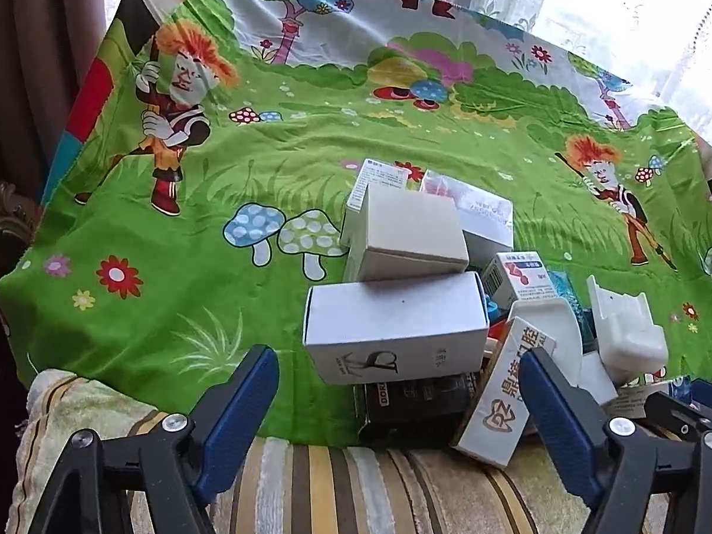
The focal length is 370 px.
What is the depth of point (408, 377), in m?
0.179
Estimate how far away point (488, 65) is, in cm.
53.9
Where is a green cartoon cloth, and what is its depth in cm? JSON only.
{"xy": [234, 102], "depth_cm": 37.3}
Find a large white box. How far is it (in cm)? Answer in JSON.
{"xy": [398, 328], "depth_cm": 15.7}
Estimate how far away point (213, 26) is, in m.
0.353
